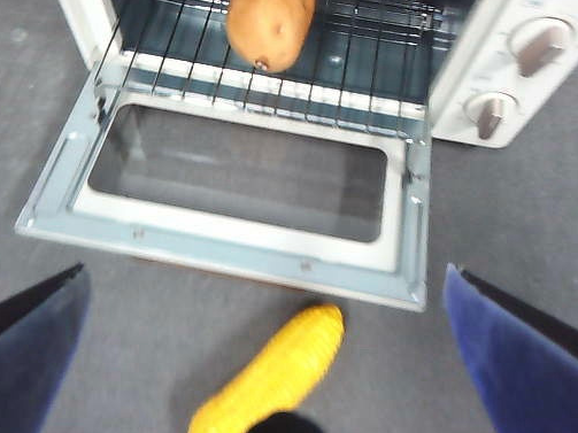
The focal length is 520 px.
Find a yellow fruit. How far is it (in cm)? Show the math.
Position in the image: (274, 379)
Opposite edges: (248, 364), (292, 409)
Apparent span = sqrt((292 - 248)^2 + (409 - 364)^2) = 63 px
True span: about 3.9 cm
Distance from the camera = focal length * true span / apparent span = 520 * 3.9 / 63 = 32.2 cm
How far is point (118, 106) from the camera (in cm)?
43.0
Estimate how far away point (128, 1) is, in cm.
41.9
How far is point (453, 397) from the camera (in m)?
0.080
